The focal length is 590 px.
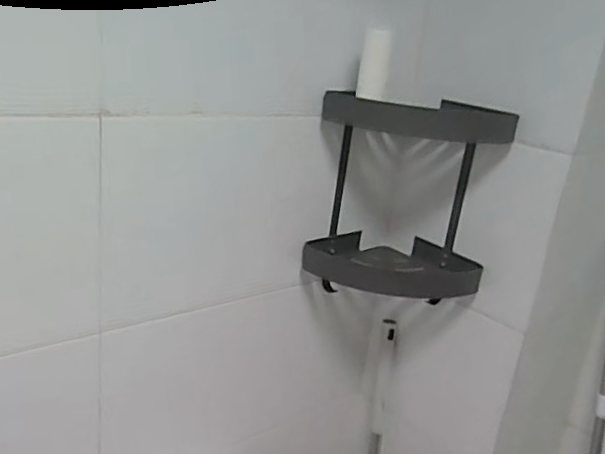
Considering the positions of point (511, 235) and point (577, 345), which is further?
point (577, 345)

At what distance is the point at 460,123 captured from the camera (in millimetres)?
1007

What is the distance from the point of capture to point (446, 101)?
1017 millimetres

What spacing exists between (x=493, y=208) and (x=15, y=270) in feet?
2.534

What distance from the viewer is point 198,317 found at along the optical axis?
3.254ft

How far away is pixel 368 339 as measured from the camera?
3.975ft

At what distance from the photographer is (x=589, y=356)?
46.15 inches

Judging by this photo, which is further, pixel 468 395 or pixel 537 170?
pixel 468 395

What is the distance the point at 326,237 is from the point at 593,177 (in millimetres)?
588

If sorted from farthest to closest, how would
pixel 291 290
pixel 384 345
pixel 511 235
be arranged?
pixel 384 345 > pixel 291 290 > pixel 511 235

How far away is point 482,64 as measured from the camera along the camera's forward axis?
952 millimetres

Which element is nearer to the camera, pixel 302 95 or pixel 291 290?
pixel 302 95

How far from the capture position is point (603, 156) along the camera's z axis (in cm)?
118.9

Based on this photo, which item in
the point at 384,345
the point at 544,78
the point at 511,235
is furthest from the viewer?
the point at 384,345

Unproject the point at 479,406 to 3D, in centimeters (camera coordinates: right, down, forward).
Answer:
(31.9, 32.4, 106.7)

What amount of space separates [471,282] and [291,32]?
0.518 m

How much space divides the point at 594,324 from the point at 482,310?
29.0 centimetres

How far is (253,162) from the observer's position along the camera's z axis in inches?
37.61

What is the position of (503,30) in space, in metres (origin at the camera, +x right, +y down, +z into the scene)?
(0.310, -0.303, 0.912)

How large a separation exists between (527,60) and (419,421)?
2.268ft

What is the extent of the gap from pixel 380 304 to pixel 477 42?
53.6 centimetres

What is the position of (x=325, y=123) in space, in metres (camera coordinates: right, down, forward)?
(0.038, -0.170, 0.974)

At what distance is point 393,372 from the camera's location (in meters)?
1.180
